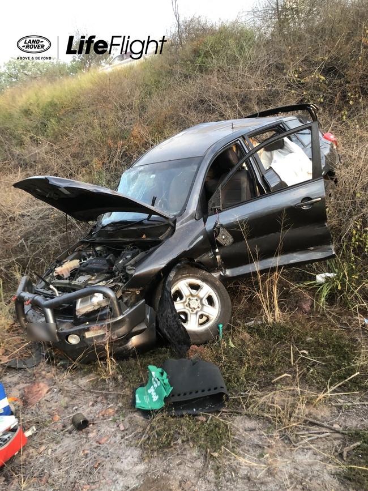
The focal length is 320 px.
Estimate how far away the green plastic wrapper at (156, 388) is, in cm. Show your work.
Edges: (162, 368), (141, 410)
Actual span: about 35.6 cm
Apparent span = sqrt((162 - 141)^2 + (410 - 368)^2) = 47 px
Distance = focal length * actual span / apparent span = 320 * 35.6 / 47 = 242.4 cm
